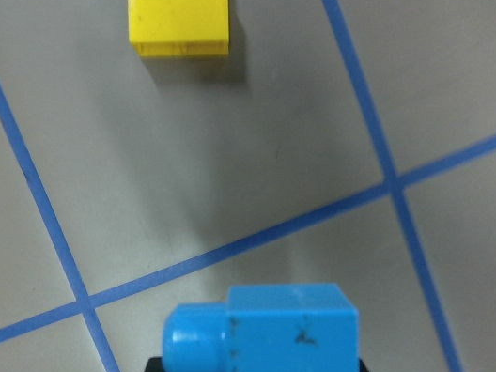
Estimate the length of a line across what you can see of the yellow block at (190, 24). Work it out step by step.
Real size ≈ 6.7 cm
Edge pixels: (129, 24), (227, 24)
Apparent size = 227 − 129 = 98 px
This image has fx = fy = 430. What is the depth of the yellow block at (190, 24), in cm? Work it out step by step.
Distance = focal length × real size / apparent size = 430 × 6.7 / 98 = 29.4 cm
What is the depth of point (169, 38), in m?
0.298
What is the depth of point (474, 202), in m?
0.342
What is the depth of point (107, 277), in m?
0.346
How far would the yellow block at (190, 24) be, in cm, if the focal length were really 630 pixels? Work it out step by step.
Distance = focal length × real size / apparent size = 630 × 6.7 / 98 = 43.1 cm
